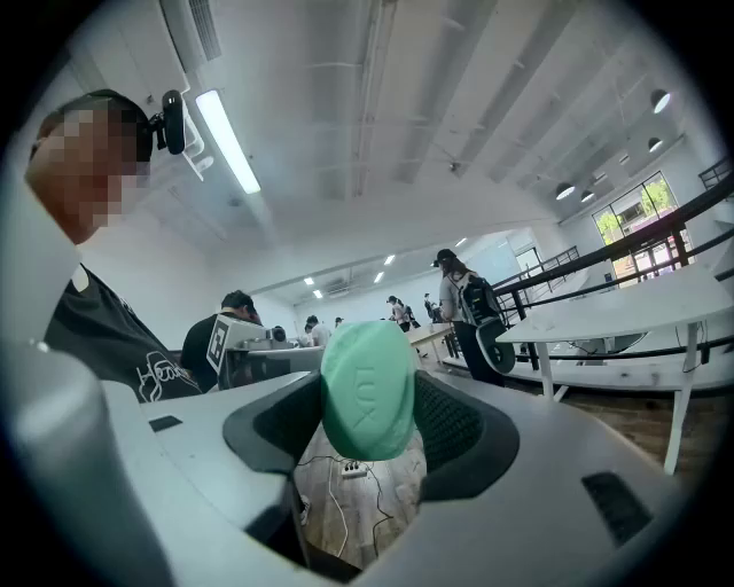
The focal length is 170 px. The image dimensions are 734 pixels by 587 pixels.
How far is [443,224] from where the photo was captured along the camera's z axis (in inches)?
133.97

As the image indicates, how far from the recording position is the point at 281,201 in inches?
104.23

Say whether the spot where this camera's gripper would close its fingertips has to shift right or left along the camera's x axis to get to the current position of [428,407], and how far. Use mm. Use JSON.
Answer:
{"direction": "right", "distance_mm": 40}

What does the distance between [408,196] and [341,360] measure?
3.892 metres

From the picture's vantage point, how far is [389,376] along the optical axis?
8.5 centimetres

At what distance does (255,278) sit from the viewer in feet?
8.900

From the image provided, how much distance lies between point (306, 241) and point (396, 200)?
1949mm

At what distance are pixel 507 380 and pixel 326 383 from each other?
7.874 ft

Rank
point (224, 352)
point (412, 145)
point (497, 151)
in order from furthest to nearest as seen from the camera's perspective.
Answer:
point (497, 151) → point (412, 145) → point (224, 352)

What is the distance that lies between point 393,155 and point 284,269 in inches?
109.70

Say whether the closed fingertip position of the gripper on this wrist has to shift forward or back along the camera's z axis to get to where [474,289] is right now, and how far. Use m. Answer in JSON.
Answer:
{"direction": "forward", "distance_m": 1.231}

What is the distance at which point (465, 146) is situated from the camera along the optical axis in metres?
2.720

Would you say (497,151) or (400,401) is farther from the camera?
(497,151)

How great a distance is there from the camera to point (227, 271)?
2.626m

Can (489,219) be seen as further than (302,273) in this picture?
Yes

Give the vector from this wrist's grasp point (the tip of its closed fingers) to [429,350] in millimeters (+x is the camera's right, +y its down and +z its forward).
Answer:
(1542, 1407, 3861)

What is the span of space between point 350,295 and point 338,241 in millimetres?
3703

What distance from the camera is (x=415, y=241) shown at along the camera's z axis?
3.250 metres

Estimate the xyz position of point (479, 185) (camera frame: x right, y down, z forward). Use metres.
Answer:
(3.022, -2.820, 3.711)

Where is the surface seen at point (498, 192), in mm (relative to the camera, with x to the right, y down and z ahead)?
(3743, -2809, 3824)

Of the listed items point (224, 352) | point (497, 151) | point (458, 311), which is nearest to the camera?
point (224, 352)

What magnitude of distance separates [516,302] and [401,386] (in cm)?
197.5

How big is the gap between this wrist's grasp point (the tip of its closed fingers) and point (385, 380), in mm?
29

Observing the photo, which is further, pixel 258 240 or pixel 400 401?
pixel 258 240

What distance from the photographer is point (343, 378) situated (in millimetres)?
85

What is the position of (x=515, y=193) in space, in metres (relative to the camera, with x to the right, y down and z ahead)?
(4.662, -3.059, 3.992)

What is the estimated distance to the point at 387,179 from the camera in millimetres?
3108
